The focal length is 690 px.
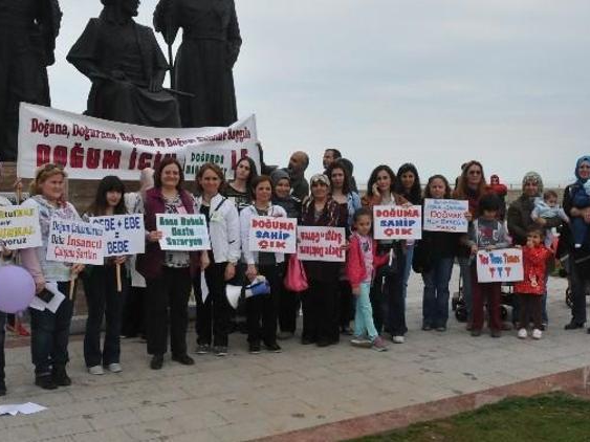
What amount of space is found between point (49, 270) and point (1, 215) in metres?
0.66

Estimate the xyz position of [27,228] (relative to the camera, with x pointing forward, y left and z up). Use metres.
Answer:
(5.61, 2.14, -0.06)

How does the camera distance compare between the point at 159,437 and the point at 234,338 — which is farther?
the point at 234,338

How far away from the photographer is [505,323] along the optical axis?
27.7ft

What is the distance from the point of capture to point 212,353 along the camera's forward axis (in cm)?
706

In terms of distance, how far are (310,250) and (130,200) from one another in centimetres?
191

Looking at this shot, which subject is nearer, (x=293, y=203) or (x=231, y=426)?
(x=231, y=426)

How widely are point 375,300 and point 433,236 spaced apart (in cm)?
104

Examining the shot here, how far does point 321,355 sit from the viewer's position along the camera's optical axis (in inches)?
274

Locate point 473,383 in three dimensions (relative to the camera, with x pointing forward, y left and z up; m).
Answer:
(5.95, -1.56, -1.43)

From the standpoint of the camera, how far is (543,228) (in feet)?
26.6

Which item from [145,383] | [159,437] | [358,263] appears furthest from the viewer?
[358,263]

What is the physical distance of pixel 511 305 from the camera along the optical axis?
848cm

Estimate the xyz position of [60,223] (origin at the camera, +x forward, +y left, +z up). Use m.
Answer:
(5.83, 1.95, -0.02)

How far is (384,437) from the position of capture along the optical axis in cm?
459

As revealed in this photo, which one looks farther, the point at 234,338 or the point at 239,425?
the point at 234,338

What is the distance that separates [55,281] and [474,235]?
4.66 metres

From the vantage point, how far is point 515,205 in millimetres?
8199

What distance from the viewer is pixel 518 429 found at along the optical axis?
15.5 feet

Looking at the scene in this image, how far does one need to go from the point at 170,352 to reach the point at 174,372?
0.83 m

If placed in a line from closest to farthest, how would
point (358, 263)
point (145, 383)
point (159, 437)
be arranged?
point (159, 437) < point (145, 383) < point (358, 263)

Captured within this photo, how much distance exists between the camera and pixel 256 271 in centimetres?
693

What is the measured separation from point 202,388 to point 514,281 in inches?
152
